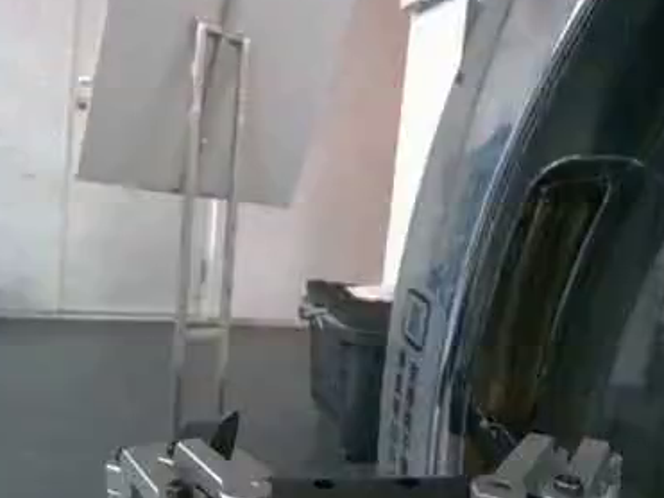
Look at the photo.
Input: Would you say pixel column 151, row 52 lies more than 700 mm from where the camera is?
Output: yep
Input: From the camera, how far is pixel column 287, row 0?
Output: 117.1 cm
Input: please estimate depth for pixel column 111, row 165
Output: 107.4 cm
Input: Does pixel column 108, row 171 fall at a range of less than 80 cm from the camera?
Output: nope
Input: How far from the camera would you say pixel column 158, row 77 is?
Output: 107.7 cm
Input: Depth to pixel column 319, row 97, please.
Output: 127.0 cm
